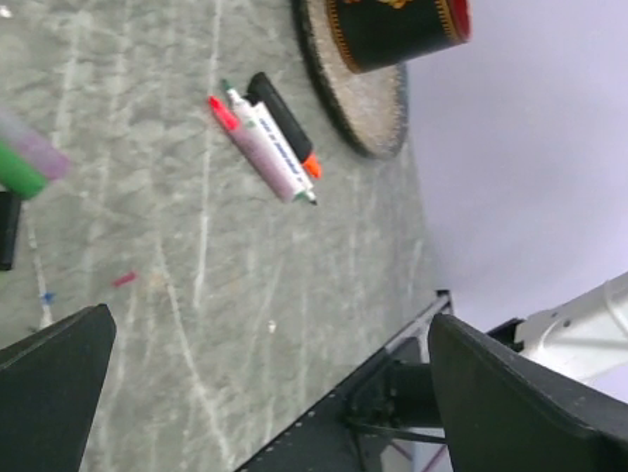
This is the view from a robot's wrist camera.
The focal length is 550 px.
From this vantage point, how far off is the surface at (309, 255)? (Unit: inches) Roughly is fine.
18
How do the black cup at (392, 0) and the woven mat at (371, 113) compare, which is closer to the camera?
black cup
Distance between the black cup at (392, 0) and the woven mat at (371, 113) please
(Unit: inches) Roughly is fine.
5
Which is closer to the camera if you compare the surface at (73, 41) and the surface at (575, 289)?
surface at (73, 41)
